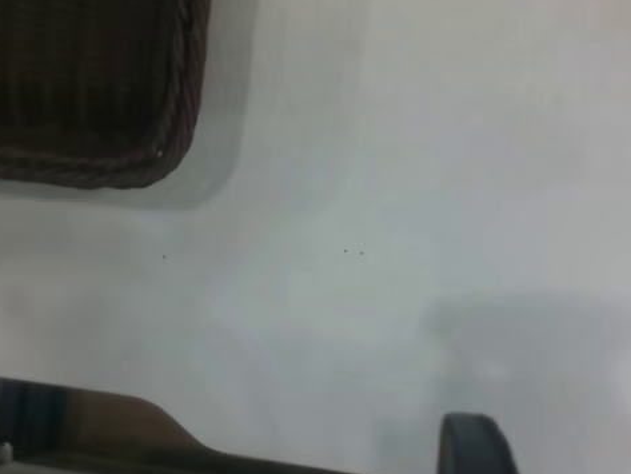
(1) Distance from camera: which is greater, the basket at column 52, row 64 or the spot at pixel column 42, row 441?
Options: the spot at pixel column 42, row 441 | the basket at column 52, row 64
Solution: the spot at pixel column 42, row 441
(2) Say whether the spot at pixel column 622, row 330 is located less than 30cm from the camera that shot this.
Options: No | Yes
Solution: No
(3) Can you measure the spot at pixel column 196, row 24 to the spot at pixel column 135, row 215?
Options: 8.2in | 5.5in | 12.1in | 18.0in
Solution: 5.5in
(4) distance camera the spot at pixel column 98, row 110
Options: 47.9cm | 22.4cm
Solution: 47.9cm
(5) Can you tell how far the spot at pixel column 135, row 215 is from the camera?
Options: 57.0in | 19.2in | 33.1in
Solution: 19.2in
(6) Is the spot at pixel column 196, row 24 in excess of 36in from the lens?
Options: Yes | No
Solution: No
